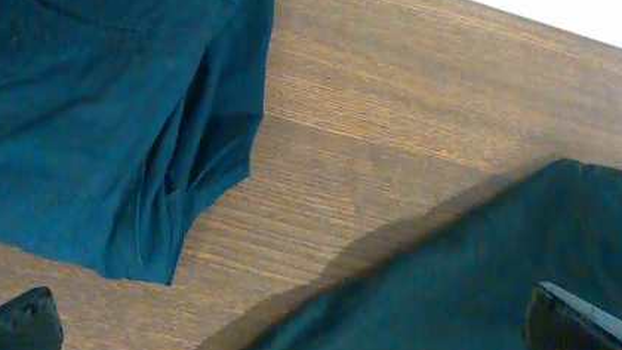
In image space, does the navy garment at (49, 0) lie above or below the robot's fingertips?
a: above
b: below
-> a
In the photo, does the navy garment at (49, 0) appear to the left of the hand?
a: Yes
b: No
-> a
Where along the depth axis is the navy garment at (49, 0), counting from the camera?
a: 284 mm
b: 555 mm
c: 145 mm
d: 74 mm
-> a
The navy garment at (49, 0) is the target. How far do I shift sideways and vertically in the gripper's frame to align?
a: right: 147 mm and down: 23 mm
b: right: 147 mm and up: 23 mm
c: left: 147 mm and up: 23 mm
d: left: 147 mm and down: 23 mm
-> c
